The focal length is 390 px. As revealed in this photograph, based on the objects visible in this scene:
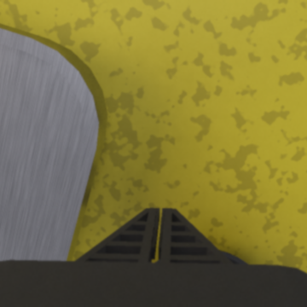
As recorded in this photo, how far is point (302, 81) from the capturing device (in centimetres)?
23.1

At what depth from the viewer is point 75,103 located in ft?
0.793

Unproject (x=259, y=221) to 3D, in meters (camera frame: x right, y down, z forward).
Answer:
(0.072, 0.046, 0.258)

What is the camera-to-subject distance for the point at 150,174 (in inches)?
10.00

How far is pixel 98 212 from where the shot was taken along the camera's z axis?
26.4 centimetres

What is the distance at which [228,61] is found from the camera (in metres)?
0.231

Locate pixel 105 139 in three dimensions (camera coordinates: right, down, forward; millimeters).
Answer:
(-31, -9, 250)

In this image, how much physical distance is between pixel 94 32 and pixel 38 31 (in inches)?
1.33

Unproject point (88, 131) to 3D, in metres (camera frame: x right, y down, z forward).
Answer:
(-0.037, -0.012, 0.221)

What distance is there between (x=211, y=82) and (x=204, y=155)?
4.7 cm

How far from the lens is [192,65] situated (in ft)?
0.764

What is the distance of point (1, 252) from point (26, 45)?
0.147 m

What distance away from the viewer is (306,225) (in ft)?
0.841

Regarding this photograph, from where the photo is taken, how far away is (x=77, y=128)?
0.246m

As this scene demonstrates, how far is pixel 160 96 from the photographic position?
0.786 feet
